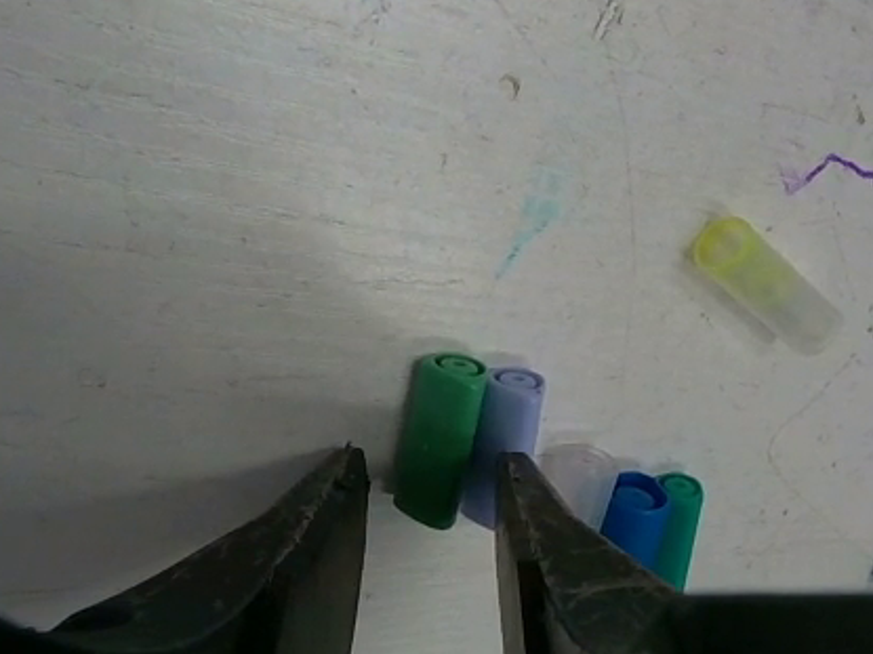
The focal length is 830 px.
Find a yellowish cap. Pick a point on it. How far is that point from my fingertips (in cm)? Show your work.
Where the fingertips would meet: pixel (428, 469), depth ≈ 14.9 cm
Yellowish cap: pixel (733, 253), depth ≈ 15.8 cm
Forward = object depth - fingertip depth = 15.8 - 14.9 = 0.9 cm
Right of the fingertips ≈ 5.8 cm
Down from the fingertips ≈ -4.0 cm
Total distance = sqrt(forward^2 + right^2 + down^2) = sqrt(0.9^2 + 5.8^2 + (-4.0)^2) = 7.1 cm
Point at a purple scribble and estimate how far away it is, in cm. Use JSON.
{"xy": [794, 184], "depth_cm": 16.7}
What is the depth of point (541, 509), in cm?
11.1
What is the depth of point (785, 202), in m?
0.169
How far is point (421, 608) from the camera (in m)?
0.175
